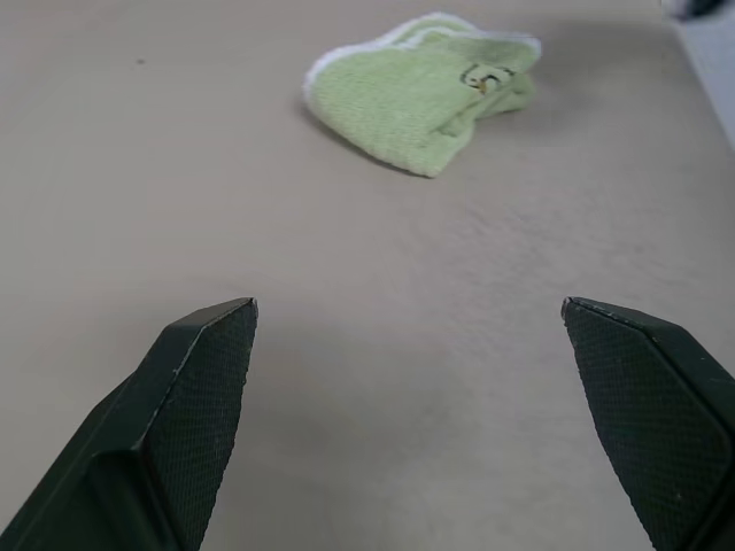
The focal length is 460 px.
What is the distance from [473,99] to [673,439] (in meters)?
0.261

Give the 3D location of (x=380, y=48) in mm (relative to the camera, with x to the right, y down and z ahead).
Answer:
(9, -153, 301)

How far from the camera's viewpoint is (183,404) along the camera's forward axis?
0.067m

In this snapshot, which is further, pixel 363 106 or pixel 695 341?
pixel 363 106

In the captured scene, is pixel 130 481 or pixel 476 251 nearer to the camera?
pixel 130 481

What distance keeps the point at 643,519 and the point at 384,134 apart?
241mm

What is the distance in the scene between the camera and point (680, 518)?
65 mm

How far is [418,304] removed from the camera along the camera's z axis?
9.12 inches

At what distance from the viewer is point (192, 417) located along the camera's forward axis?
69 mm

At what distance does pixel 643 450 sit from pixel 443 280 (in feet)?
0.561

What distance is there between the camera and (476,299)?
23.6 centimetres

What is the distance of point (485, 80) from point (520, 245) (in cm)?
11.3

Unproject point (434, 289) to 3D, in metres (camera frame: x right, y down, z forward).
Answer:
(0.035, 0.007, 0.238)

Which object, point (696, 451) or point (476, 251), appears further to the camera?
point (476, 251)

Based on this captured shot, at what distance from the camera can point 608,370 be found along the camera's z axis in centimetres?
8.6

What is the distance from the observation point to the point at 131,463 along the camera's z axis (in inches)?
2.23

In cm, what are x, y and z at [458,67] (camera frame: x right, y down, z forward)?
(6.0, -13.8, 29.5)

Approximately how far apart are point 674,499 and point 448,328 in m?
0.158

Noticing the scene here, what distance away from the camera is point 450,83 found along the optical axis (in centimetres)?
28.9

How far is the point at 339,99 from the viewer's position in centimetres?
28.4

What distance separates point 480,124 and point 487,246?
11.1cm
